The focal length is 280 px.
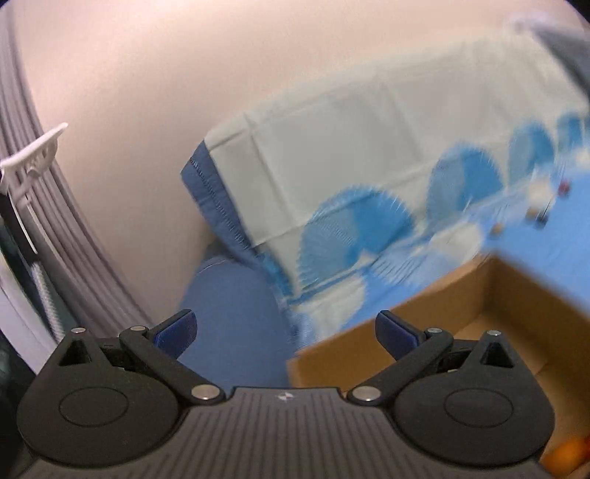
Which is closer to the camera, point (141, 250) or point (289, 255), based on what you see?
point (289, 255)

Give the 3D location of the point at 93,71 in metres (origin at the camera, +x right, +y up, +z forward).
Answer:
(-0.583, 0.524, 0.535)

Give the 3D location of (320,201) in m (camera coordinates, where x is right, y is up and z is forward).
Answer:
(0.063, 0.088, 0.532)

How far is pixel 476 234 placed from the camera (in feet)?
1.569

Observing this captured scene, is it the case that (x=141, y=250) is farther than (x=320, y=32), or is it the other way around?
(x=141, y=250)

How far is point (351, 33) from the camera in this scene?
0.559 metres

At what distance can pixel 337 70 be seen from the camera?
1.608 feet

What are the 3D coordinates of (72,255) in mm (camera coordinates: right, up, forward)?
(-591, -26, 581)

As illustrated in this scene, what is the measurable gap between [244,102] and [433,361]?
701 mm

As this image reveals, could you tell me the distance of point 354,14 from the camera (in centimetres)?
53.6

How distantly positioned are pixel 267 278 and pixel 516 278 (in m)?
0.425

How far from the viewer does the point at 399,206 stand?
53.1 centimetres

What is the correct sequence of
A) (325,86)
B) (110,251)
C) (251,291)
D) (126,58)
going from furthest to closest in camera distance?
(110,251), (126,58), (325,86), (251,291)

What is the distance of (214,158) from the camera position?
52.7cm

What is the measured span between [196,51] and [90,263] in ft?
2.162

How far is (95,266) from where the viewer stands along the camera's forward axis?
2.173 feet

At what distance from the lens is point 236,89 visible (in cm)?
60.9

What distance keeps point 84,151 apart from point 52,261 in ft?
1.274

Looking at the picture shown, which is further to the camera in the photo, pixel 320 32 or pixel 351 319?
pixel 320 32

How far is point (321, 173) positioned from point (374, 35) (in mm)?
470

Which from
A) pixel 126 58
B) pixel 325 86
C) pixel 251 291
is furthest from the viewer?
pixel 126 58

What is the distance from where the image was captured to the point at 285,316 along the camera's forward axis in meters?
0.503
